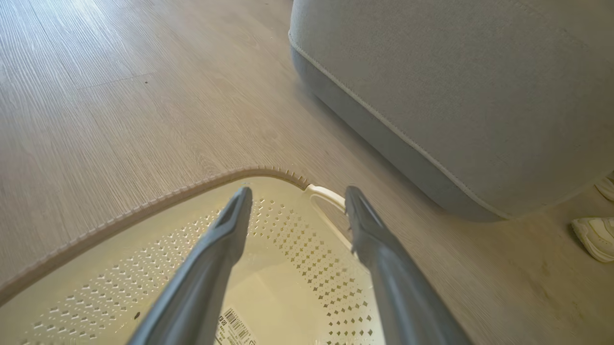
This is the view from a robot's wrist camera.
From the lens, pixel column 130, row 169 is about 0.37 meters away.
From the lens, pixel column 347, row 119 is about 0.51 meters away.
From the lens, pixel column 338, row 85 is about 0.45 meters away.
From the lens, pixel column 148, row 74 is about 0.50 meters away.
